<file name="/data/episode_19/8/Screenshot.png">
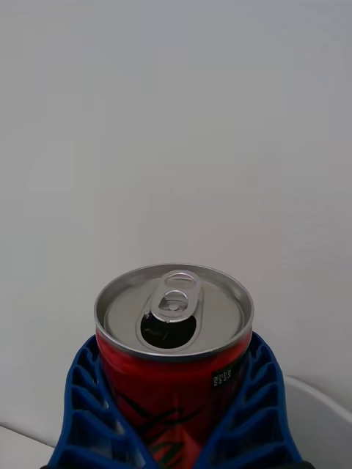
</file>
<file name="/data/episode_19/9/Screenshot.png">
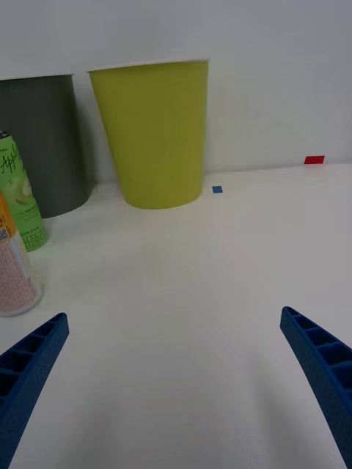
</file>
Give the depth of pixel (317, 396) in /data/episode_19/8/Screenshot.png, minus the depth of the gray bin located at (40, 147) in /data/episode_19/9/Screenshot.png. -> -10.7 in
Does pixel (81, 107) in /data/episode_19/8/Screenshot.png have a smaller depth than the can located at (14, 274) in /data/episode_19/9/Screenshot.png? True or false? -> true
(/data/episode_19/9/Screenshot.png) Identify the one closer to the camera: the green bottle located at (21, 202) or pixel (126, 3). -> the green bottle located at (21, 202)
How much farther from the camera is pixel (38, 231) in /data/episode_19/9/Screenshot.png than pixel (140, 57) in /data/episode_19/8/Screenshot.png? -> 9.4 in
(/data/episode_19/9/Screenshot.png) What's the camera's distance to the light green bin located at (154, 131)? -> 17.8 in
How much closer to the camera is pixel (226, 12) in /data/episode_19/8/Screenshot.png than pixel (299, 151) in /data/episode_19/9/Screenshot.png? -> 19.8 in
